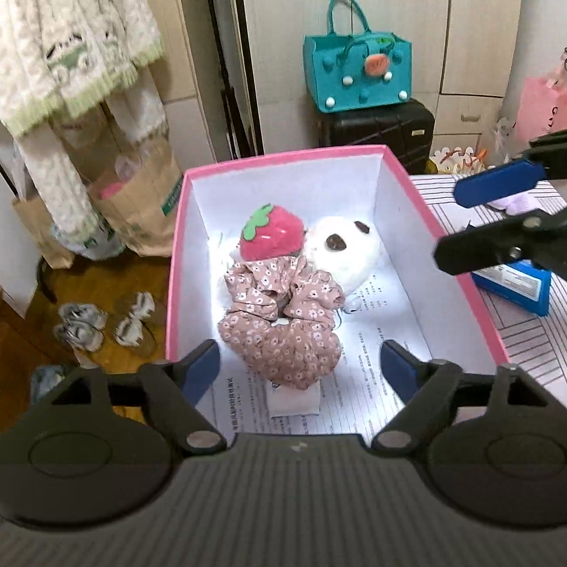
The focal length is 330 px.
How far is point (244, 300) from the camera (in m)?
0.232
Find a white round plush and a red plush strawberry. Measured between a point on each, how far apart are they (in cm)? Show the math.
White round plush: pixel (343, 253), depth ≈ 27.9 cm
Red plush strawberry: pixel (271, 233), depth ≈ 27.8 cm
Gap across the image ≈ 6.4 cm
Depth gap = 27.9 - 27.8 = 0.1 cm
Total distance = √(gap across the image² + depth gap²) = √(6.4² + 0.1²) = 6.4 cm
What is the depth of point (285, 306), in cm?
24.9
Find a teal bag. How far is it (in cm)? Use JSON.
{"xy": [359, 72], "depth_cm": 75.1}
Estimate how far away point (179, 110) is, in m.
1.016
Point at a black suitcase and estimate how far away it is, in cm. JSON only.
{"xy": [380, 129], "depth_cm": 85.0}
